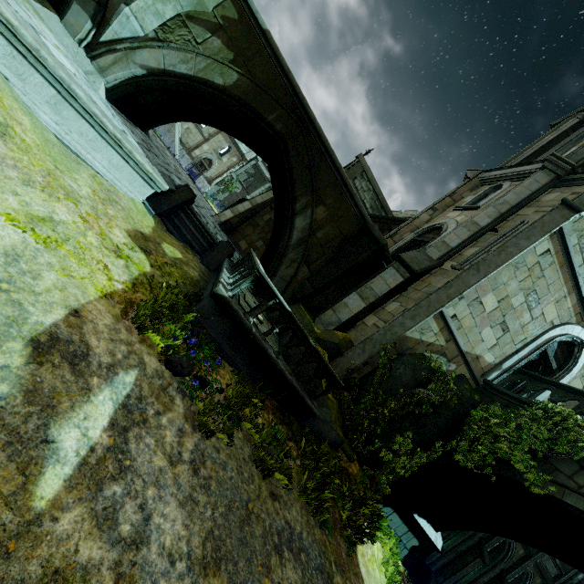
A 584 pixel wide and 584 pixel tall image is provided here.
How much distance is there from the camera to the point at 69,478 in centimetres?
256

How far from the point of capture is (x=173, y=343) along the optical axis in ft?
15.9

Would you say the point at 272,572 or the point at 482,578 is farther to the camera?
the point at 482,578

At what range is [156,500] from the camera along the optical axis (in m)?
3.15

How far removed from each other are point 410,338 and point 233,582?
7570mm

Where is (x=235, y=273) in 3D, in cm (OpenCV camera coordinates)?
(-161, -54, 836)

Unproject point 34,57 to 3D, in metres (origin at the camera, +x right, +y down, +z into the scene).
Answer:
(-4.52, -4.12, 5.12)

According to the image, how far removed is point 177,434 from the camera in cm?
399

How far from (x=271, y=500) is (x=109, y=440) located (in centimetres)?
302

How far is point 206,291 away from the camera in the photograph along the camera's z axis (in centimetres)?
744

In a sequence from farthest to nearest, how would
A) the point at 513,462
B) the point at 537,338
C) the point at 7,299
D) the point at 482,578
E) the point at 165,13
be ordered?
1. the point at 482,578
2. the point at 537,338
3. the point at 165,13
4. the point at 513,462
5. the point at 7,299

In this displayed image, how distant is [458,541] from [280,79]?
855 inches

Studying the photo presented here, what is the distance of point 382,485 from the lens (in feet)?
26.1

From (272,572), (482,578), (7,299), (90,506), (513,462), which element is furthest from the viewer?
(482,578)

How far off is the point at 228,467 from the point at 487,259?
9205 mm

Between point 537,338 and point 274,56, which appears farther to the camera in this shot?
point 537,338

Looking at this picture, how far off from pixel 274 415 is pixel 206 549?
3484 mm

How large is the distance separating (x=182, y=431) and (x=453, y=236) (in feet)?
37.0

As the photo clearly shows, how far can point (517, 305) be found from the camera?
965 centimetres

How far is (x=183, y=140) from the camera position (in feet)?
122

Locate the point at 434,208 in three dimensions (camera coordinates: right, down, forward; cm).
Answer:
(723, -423, 1479)

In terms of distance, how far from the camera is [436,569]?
14.5 metres

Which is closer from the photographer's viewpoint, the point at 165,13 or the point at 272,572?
the point at 272,572
